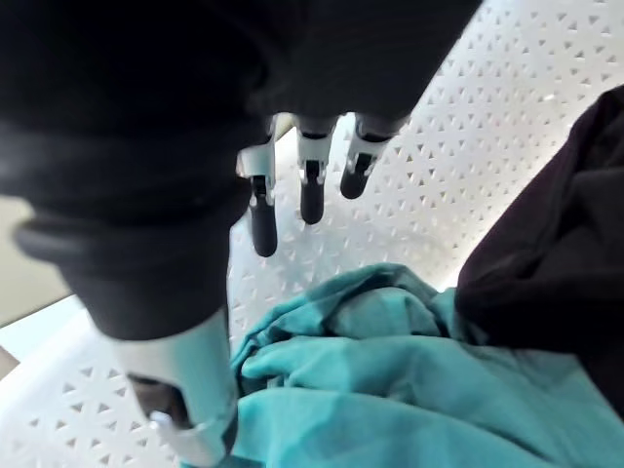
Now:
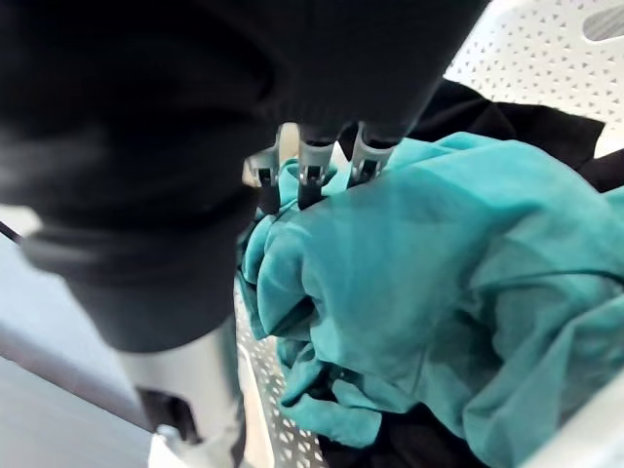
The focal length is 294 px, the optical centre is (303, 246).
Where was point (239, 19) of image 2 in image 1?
on the gripper
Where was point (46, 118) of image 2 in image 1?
on the gripper
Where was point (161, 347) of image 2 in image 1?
on the gripper
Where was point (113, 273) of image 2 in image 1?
on the gripper
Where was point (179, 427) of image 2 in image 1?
on the gripper
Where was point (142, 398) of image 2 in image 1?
on the gripper
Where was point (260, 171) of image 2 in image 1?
on the gripper
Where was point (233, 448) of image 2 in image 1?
on the gripper
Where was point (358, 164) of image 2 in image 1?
on the gripper
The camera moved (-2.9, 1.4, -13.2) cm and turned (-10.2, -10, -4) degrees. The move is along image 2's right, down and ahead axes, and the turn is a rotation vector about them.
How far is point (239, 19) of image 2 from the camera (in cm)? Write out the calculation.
Same point in image 1: it moves with the camera, so can't triangulate
Depth ≈ 4.0 cm
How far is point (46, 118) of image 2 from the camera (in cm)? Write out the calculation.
Same point in image 1: it moves with the camera, so can't triangulate
Depth ≈ 3.7 cm
